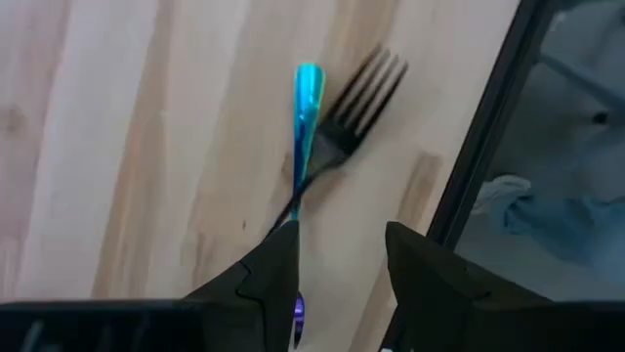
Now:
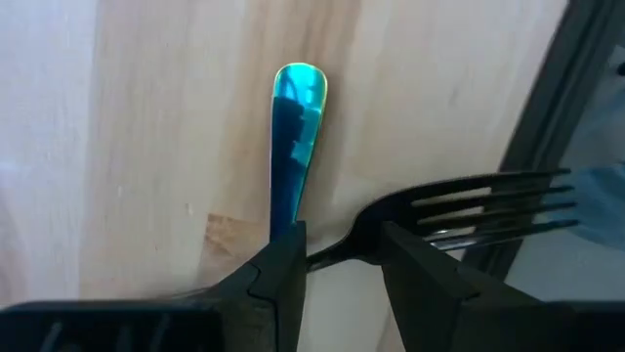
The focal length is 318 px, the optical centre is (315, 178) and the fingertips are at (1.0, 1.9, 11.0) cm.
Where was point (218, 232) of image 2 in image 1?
[289, 166]
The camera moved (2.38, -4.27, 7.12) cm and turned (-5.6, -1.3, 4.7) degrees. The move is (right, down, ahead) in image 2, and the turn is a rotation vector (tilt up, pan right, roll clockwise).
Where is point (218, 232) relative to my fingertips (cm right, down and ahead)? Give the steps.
Match in image 1: (289, 166)
Lens distortion: small
Corrected for the turn = (289, 166) rotated by (5.6, 1.3, -4.7) degrees = (294, 137)
Parallax in y = 137 − 232 = -95 px
Pixels from centre = 137 − 178 = -41 px
Depth = (focal length × move down − pixels from centre × move ahead) / parallax = (318 × (-4.27) − (-41) × 7.12) / (-95) = (-1357.86 − (-291.92)) / (-95) = -1065.94 / (-95) = 11.2 cm
Right of the camera = (x − centre x) × depth / focal length = (218 − 315) × 11.2 / 318 = -3.4 cm
Down from the camera = (y − centre y) × depth / focal length = (232 − 178) × 11.2 / 318 = 1.9 cm
From the fingertips = (right, down, depth) − fingertips = (-3.4, 1.9, 11.2) − (1.0, 1.9, 11.0) = (-4.4, 0.0, 0.2) cm
Between the fingers? maybe
